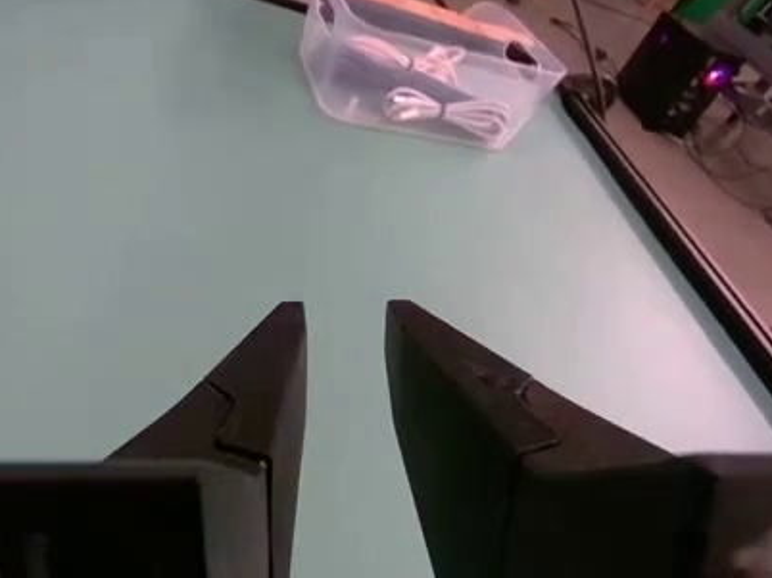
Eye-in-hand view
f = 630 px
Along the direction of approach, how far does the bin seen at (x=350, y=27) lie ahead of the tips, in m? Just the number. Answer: 0.385
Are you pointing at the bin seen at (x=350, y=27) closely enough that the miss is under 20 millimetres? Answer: no
